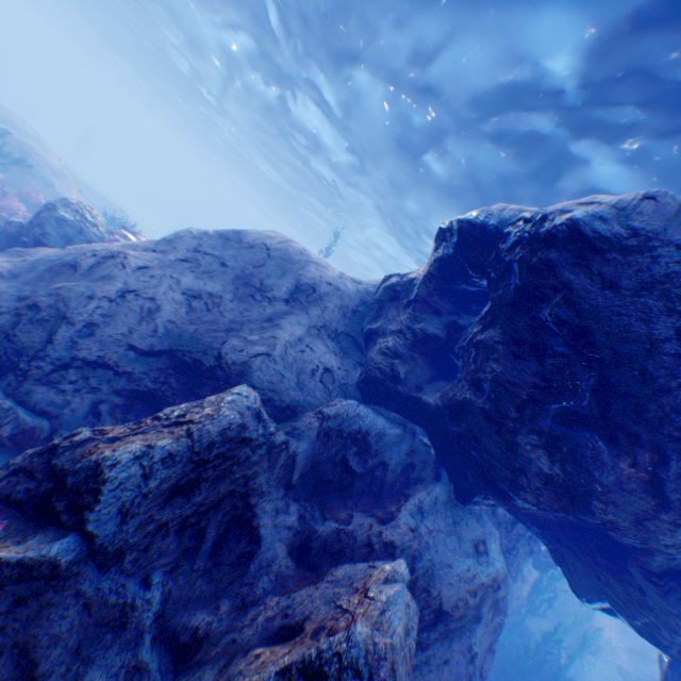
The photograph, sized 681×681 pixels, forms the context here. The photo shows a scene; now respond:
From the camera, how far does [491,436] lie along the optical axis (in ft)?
13.7

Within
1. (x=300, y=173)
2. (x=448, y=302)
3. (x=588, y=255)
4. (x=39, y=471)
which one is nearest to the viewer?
(x=39, y=471)

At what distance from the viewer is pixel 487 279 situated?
427 centimetres

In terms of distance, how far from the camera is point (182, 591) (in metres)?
2.95

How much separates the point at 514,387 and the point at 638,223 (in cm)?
195

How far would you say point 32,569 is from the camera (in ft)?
7.57

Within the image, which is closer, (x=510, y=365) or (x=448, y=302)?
(x=510, y=365)

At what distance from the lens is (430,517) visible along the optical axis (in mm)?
4375

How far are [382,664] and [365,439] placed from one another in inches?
101

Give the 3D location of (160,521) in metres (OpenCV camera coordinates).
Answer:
(-1.51, 1.52, 2.85)

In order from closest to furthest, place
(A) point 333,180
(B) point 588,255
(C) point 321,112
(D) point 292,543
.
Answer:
(B) point 588,255 < (D) point 292,543 < (C) point 321,112 < (A) point 333,180

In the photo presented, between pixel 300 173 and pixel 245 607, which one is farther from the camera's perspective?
pixel 300 173

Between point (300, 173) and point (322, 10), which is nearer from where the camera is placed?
point (322, 10)

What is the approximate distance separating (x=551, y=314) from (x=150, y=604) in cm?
450

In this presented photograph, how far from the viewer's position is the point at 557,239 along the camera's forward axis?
3.42 m

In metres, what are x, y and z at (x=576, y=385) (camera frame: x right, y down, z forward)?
(2.57, 0.49, 3.71)

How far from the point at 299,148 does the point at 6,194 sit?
1463cm

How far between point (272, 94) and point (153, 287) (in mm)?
17096

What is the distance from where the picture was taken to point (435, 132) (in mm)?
11414

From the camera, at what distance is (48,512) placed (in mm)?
2691

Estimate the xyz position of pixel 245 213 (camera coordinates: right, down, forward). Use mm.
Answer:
(-20644, -27564, 73812)

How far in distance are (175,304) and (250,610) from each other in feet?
13.2

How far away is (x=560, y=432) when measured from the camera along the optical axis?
3.92m
